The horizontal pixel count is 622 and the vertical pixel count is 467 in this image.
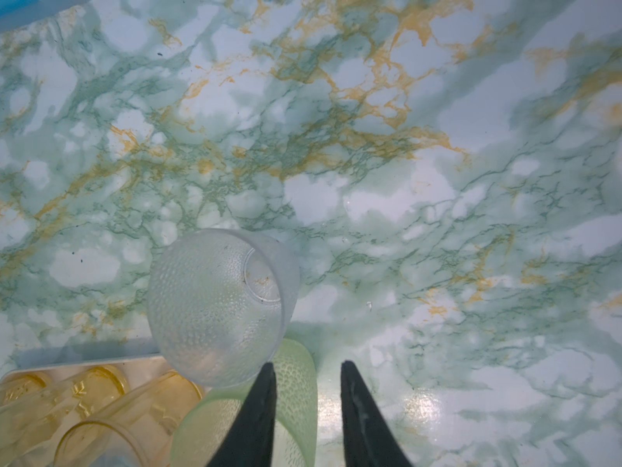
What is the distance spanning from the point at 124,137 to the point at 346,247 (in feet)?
0.775

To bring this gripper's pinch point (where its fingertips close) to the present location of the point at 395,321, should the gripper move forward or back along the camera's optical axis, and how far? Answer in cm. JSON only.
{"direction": "forward", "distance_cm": 11.9}

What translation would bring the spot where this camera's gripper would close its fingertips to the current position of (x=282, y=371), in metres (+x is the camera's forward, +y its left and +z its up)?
(0.068, 0.015, -0.033)

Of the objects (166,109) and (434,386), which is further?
(166,109)

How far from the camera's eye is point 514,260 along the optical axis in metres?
0.200

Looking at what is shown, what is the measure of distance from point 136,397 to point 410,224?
24.5 cm

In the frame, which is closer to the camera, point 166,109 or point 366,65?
point 366,65

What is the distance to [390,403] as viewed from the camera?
0.716ft

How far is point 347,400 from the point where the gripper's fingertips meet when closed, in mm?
21

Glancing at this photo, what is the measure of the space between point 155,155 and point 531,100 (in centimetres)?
31.7

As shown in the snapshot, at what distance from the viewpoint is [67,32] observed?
0.254 meters

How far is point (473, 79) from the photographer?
7.84 inches

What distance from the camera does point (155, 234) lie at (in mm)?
248

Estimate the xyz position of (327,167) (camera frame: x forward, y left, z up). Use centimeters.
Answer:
(21.9, -1.4, 5.3)

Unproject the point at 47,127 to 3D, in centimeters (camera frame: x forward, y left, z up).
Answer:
(26.3, 27.3, 10.2)

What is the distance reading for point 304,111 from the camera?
220 mm

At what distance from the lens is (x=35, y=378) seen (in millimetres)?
266

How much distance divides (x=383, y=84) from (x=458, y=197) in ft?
0.339

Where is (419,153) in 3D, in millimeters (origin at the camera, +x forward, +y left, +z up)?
(207, -86, 59)

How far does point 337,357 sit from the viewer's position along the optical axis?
224 mm

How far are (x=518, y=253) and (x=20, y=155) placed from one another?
1.566 feet

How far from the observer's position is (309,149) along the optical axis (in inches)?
8.69

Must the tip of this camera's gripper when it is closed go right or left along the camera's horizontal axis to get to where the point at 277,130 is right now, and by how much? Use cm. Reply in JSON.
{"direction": "left", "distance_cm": 2.7}

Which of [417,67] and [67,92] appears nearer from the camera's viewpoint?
[417,67]
